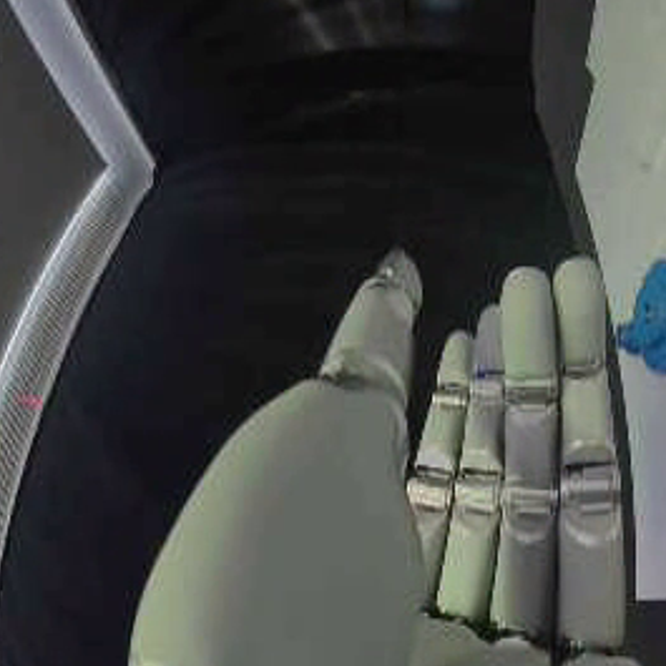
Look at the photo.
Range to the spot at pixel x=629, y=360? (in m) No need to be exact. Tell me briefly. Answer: Around 0.23 m.
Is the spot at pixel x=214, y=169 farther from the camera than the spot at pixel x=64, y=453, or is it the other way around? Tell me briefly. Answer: I think the spot at pixel x=214, y=169.
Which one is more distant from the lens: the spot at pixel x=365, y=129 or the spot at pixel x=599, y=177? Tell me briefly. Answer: It's the spot at pixel x=365, y=129.
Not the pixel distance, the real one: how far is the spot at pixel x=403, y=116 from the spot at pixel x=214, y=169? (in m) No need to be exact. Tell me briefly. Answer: Somewhere around 0.80 m.
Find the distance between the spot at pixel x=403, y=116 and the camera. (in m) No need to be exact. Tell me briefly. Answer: The camera is 1.06 m from the spot at pixel x=403, y=116.
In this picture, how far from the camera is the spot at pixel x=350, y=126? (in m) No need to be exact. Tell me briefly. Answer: The depth is 1.18 m.
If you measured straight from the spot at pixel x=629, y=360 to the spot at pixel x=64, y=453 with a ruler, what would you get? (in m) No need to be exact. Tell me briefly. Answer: Roughly 1.43 m in a straight line.
